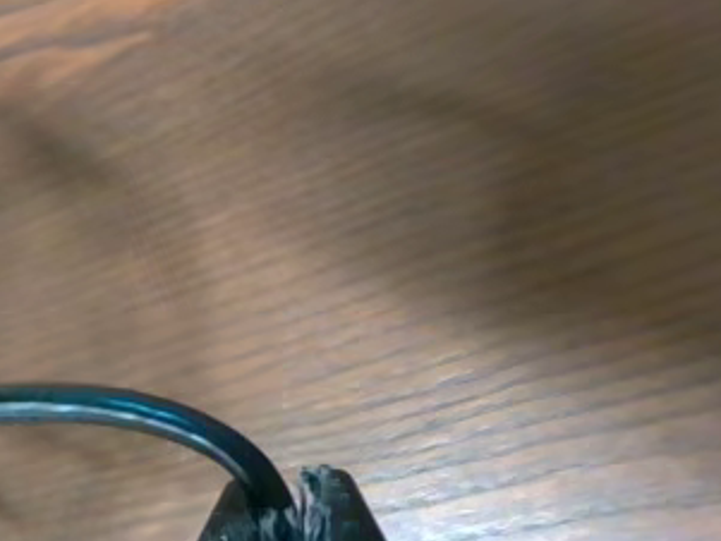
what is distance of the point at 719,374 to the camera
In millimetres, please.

184 millimetres.

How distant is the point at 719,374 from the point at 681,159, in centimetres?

5.0 centimetres.

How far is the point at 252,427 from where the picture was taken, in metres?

0.207 metres.

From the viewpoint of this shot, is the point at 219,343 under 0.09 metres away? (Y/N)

N.

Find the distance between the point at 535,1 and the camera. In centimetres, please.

20.1 centimetres.

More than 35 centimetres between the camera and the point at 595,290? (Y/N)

N.

